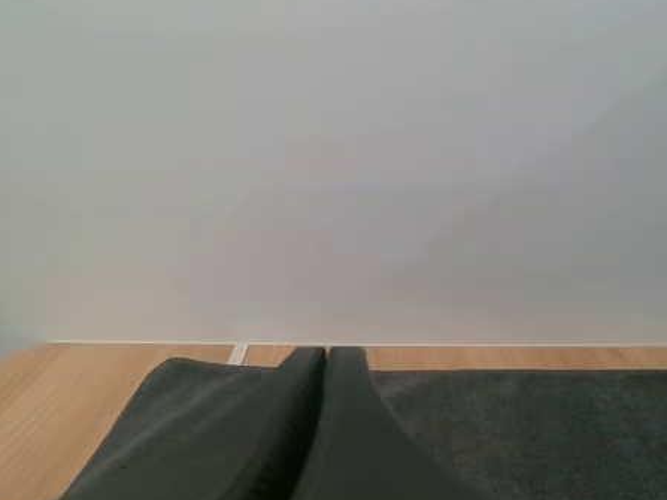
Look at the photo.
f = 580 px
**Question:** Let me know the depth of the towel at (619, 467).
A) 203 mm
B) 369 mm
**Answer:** B) 369 mm

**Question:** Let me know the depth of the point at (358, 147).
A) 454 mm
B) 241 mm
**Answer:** A) 454 mm

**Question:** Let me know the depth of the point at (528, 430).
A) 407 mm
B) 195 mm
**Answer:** A) 407 mm

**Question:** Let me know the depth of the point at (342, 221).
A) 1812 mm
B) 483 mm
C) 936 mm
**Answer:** B) 483 mm

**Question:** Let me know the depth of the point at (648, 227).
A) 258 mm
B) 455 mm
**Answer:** B) 455 mm

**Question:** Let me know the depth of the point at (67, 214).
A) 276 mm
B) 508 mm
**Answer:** B) 508 mm

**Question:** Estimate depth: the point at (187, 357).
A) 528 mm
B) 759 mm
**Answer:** A) 528 mm

